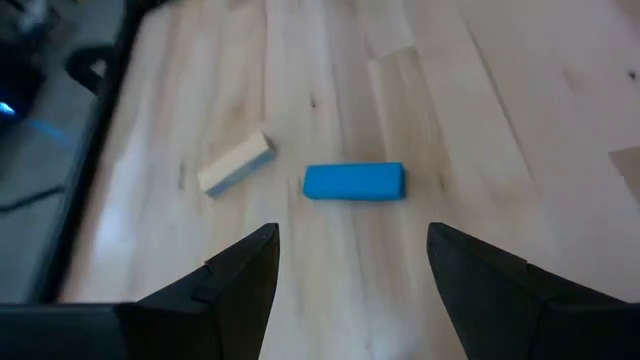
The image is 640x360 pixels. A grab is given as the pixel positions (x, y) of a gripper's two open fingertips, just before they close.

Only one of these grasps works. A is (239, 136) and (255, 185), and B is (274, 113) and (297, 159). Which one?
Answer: A

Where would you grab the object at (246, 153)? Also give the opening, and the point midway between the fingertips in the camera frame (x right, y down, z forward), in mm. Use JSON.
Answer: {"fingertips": [[198, 188], [277, 144]], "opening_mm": 90, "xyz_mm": [-81, -15, 306]}

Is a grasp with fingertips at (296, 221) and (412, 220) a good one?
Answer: No

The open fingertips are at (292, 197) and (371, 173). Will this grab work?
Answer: No

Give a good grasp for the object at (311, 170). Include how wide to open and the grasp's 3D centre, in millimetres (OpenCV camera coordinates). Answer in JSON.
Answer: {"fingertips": [[350, 215], [357, 158]], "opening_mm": 48, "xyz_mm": [24, 3, 249]}

